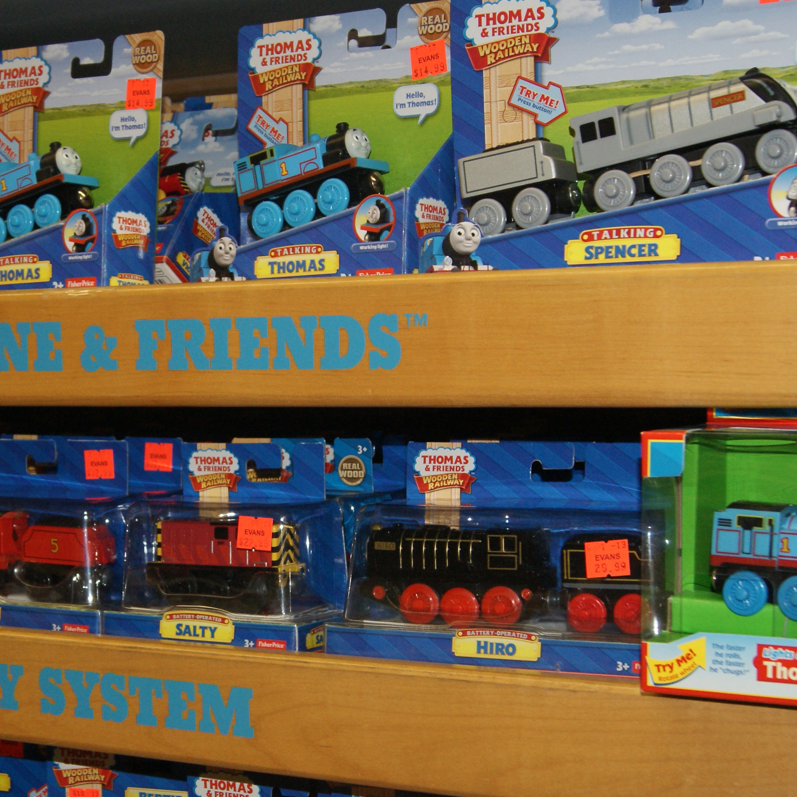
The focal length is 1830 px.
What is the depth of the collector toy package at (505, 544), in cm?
82.3
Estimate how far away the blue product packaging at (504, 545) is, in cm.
82.3
